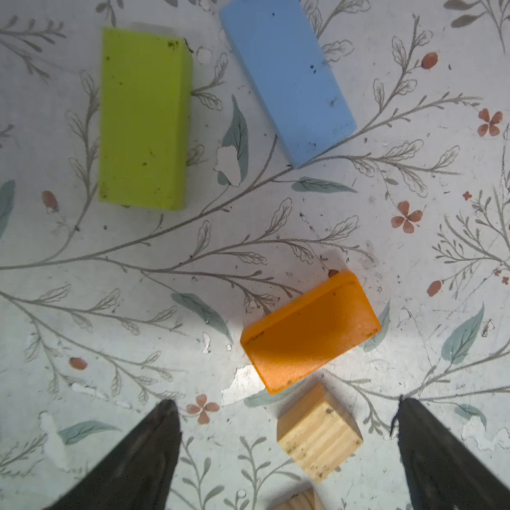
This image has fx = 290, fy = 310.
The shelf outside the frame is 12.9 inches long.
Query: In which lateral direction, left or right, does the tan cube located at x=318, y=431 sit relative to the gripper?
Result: Looks like right.
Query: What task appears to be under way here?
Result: A gripper seems to be positioned over a wooden cube, perhaps to pick it up.
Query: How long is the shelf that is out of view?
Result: 12.9 inches
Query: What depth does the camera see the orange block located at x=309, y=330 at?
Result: The depth is 126 mm.
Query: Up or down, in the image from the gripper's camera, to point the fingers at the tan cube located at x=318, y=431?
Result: In the picture, down.
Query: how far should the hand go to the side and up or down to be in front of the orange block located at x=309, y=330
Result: Correction is 9 mm to the right and 2 mm up.
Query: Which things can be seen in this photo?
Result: A green block, a blue block, an orange block, a wooden cube, part of another wooden piece, and two dark gripper fingers on a floral-patterned surface.
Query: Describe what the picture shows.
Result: Looking down at a worn, pale surface with a leafy floral pattern, the camera sees colored and wooden blocks, with two dark gripper fingers at the bottom edge.
